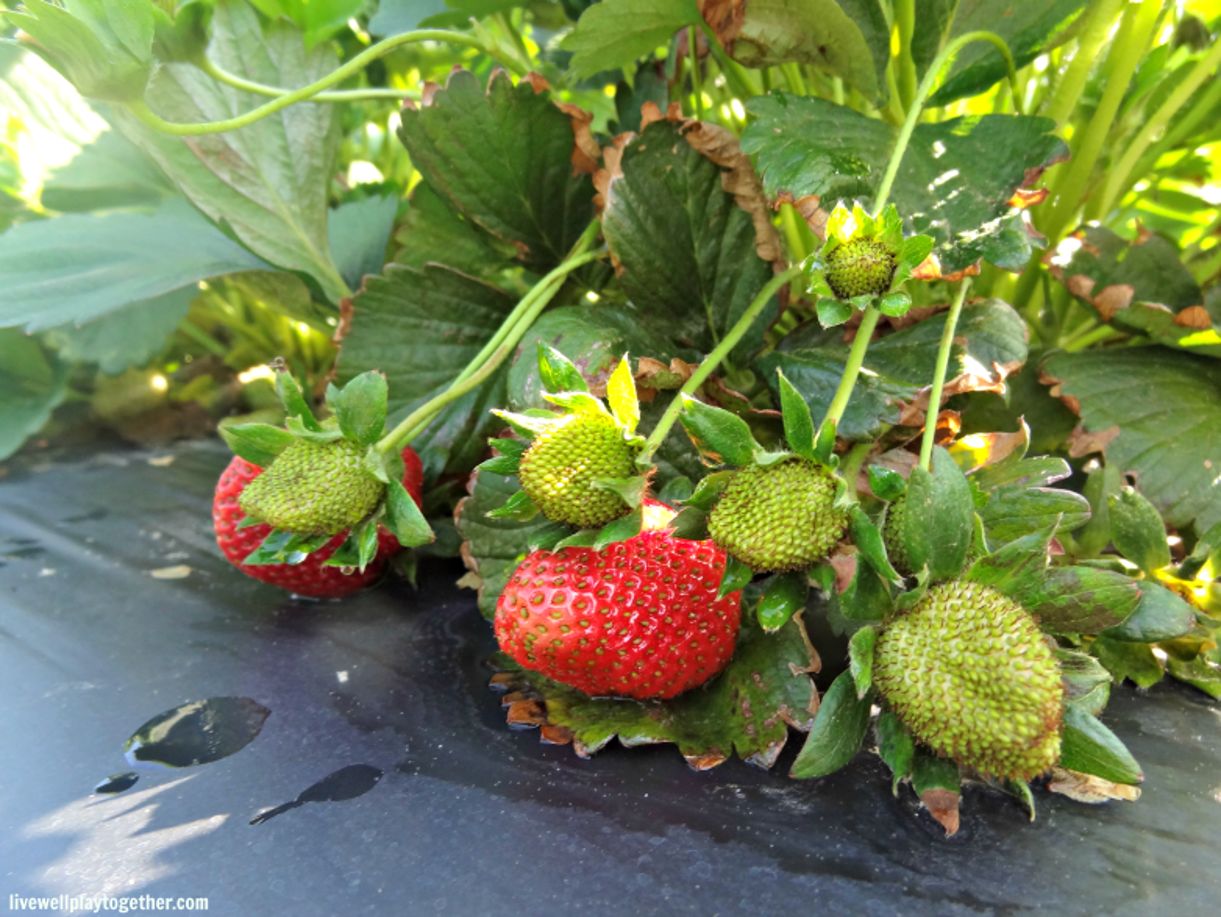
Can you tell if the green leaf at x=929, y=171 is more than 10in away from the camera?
No.
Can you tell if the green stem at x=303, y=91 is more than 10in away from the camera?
No.
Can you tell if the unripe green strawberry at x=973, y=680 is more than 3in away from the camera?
Yes.
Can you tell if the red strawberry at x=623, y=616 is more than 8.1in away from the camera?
No.
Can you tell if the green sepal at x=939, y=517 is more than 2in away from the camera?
Yes.
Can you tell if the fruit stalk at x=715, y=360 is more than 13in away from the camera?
No.
